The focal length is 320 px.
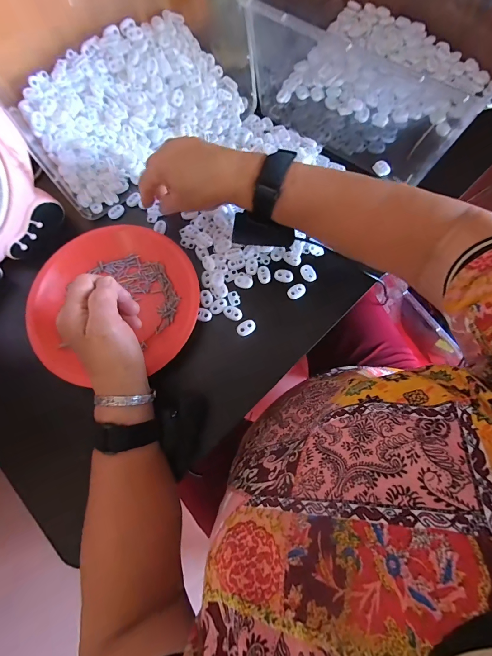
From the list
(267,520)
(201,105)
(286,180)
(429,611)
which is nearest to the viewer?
(429,611)

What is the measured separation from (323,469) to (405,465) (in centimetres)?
5.8

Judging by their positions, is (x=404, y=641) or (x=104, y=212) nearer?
(x=404, y=641)

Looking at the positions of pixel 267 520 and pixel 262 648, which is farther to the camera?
pixel 267 520

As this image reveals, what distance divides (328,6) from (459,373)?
2.003 feet

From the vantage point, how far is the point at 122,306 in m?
0.316

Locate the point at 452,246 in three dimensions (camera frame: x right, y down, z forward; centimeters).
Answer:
(17.8, -7.0, 27.7)

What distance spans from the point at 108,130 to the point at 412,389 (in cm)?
47.3

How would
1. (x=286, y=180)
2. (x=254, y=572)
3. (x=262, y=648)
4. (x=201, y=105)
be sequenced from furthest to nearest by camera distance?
(x=201, y=105), (x=286, y=180), (x=254, y=572), (x=262, y=648)

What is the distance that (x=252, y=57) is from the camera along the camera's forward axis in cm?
41.1

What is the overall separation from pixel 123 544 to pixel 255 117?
21.32 inches

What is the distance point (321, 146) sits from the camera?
0.455m

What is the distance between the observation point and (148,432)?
0.302 m

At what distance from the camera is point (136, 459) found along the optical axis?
0.294 m

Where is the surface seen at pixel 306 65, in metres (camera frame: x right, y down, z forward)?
(0.091, -0.395, 0.483)

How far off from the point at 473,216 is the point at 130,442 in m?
0.352

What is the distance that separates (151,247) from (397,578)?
0.381m

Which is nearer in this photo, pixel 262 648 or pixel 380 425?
pixel 262 648

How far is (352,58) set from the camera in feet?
1.559

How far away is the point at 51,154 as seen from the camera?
1.346 feet

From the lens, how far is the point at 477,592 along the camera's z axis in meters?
0.138

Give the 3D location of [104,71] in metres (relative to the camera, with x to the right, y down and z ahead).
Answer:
(-0.184, -0.333, 0.418)

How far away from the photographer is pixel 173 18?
0.440 metres
